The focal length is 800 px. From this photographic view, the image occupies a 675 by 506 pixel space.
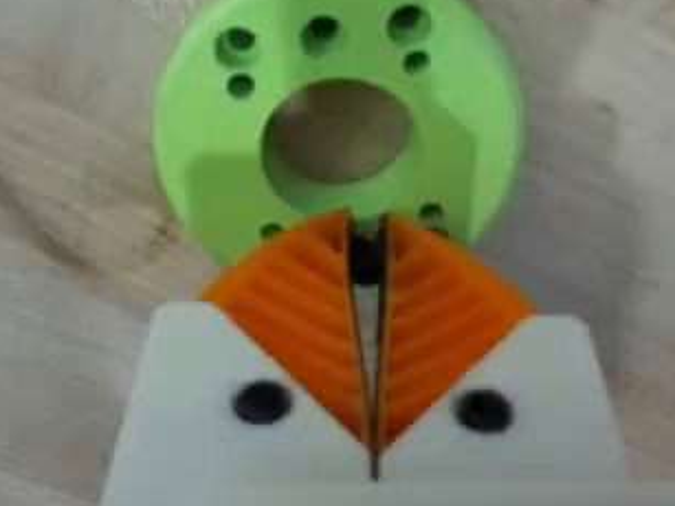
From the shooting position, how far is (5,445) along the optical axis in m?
0.270

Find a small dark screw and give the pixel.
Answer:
[361, 249]

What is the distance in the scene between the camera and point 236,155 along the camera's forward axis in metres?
0.189

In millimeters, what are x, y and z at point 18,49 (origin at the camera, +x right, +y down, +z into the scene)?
(-78, -50, 195)

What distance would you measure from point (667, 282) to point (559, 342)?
10.1 centimetres

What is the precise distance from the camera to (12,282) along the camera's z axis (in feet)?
0.767

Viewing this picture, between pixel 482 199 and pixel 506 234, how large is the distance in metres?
0.033

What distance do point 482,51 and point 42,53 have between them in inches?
4.20

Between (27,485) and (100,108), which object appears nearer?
(100,108)

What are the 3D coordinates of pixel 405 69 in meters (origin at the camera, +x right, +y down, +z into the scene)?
(0.015, -0.042, 0.179)

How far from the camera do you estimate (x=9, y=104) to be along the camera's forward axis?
0.203 meters

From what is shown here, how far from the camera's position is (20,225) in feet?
0.733

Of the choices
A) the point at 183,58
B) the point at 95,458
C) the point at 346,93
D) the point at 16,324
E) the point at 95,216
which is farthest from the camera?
the point at 95,458

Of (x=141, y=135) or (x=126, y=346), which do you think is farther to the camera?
(x=126, y=346)

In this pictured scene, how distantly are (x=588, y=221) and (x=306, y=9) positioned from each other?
0.104 meters

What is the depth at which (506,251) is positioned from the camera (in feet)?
0.754

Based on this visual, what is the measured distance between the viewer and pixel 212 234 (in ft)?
0.685

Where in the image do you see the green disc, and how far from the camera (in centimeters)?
(341, 51), 17.5 centimeters

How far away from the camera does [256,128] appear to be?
18.5 centimetres
